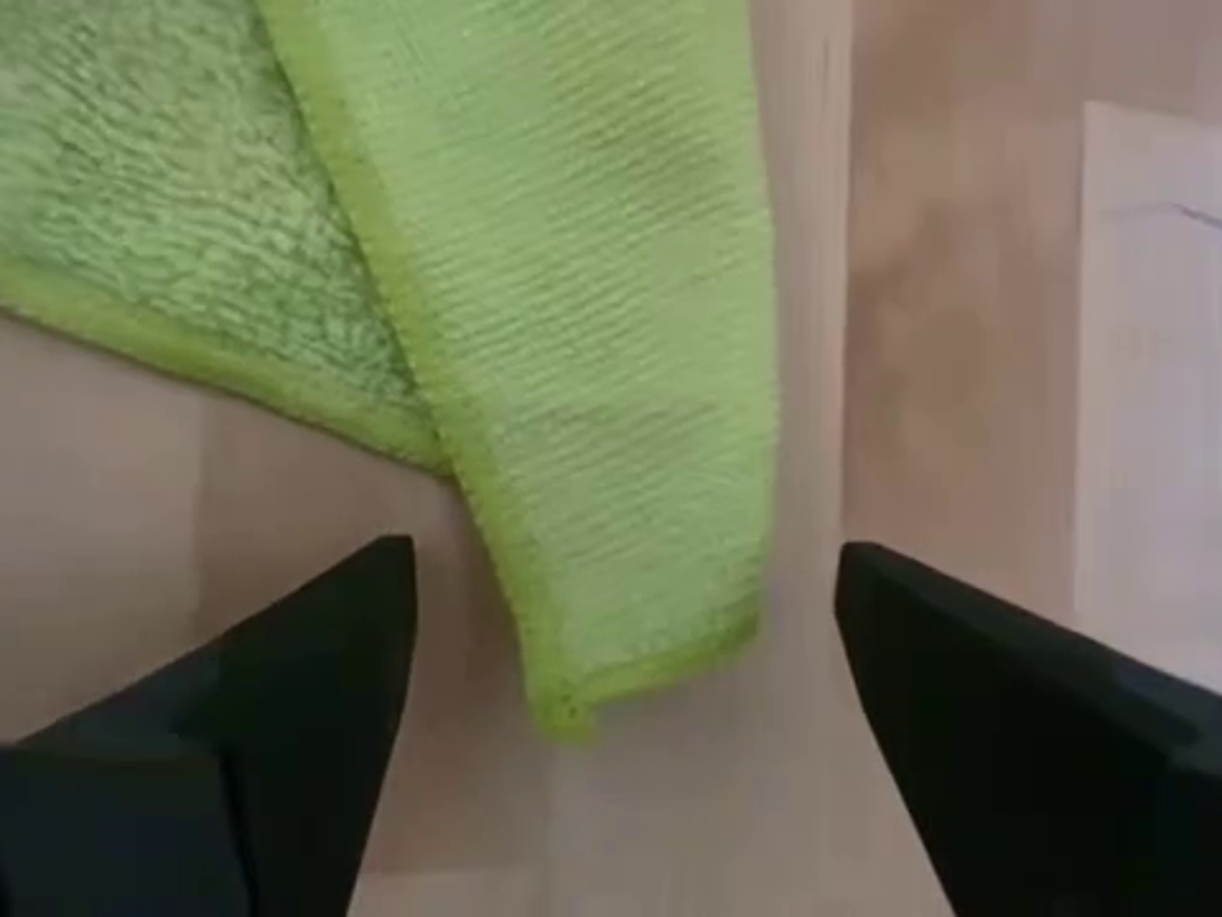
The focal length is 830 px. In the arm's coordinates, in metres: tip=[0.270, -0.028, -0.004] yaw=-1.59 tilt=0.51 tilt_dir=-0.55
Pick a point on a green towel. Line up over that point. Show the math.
Green towel: at (596, 434)
Going straight down, the gripper lands at: (620, 598)
Error right in the image ~ -0.003 m
Error up in the image ~ 0.022 m
Image right, in the arm's axes = (cos(yaw), sin(yaw)) = (cos(-1.59), sin(-1.59)) = (-0.019, -1.000)
Image up, in the arm's axes = (-sin(yaw), cos(yaw)) = (1.000, -0.019)
Move = error right * image right + error up * image up = -0.003 * (-0.019, -1.000) + 0.022 * (1.000, -0.019) = (0.022, 0.003) m
Target = tip + move = (0.270, -0.028) + (0.022, 0.003) = (0.292, -0.025) m
Distance to move = sqrt(0.022**2 + 0.003**2) = 0.022 m
Lined up already (within 0.02 m)? 0.022 >= 0.02, so no
